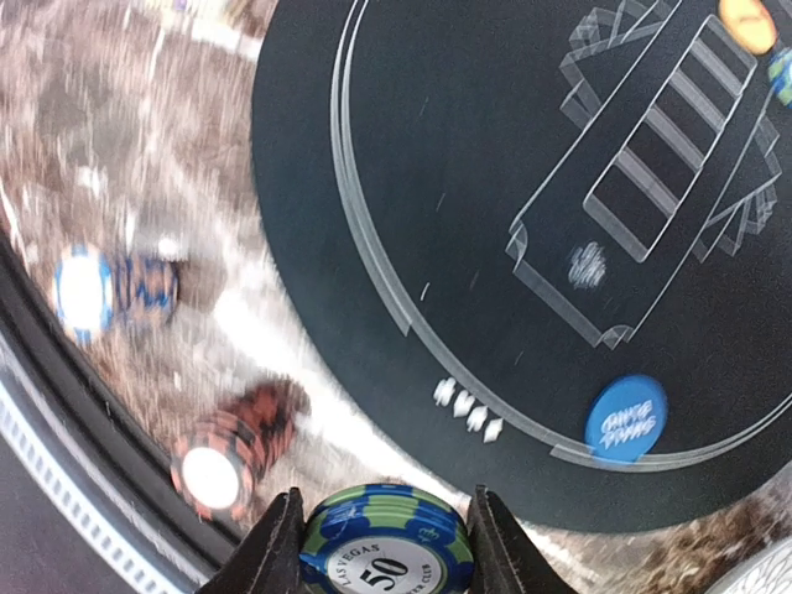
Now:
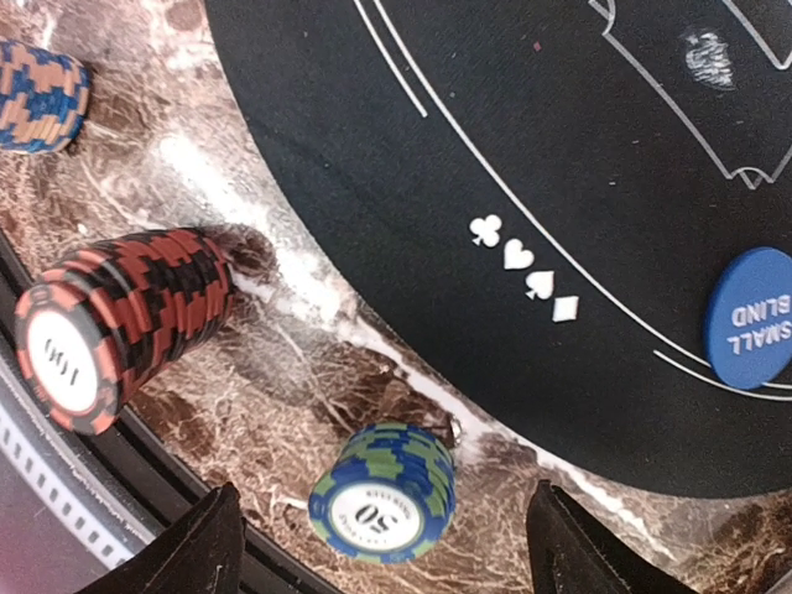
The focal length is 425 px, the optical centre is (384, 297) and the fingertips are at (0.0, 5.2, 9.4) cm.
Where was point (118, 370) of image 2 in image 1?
[252, 483]
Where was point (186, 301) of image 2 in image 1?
[278, 435]
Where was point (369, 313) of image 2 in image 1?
[382, 434]
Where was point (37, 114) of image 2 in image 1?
[150, 306]
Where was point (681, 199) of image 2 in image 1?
[568, 355]
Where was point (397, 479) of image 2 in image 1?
[407, 526]
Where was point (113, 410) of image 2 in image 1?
[247, 504]
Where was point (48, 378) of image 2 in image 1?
[197, 488]
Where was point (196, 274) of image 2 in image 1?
[280, 418]
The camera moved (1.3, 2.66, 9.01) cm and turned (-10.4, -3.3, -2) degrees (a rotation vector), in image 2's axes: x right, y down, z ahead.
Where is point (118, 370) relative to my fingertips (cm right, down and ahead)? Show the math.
Same point in image 1: (252, 483)
Lens distortion: too large to triangulate
Depth by eye ≈ 8.1 cm
Right of the camera ≈ -5.9 cm
Down from the camera ≈ 1.6 cm
Offset = (right, down, depth) − fingertips = (-5.9, 1.6, 8.1) − (0.0, 5.2, 9.4) = (-5.9, -3.6, -1.3) cm
Is that point where the fingertips would close? no
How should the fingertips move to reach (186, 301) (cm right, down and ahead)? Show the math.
Same point in image 1: (278, 435)
Lens distortion: small
Corrected for the turn = (278, 435) rotated by (10.4, 3.3, 2) degrees = (304, 349)
Parallax in x = 304 − 186 = 118 px
Pixels from centre = 304 − 384 = -80 px
Depth = (focal length × move right − pixels from centre × move ahead) / parallax = (425 × 1.3 − (-80) × 9.01) / 118 = (552.5 − (-720.8)) / 118 = 1273.3 / 118 = 10.8 cm
Right of the camera ≈ -5.5 cm
Down from the camera ≈ 0.1 cm
Offset = (right, down, depth) − fingertips = (-5.5, 0.1, 10.8) − (0.0, 5.2, 9.4) = (-5.5, -5.1, 1.4) cm
Is that point where the fingertips would close? no
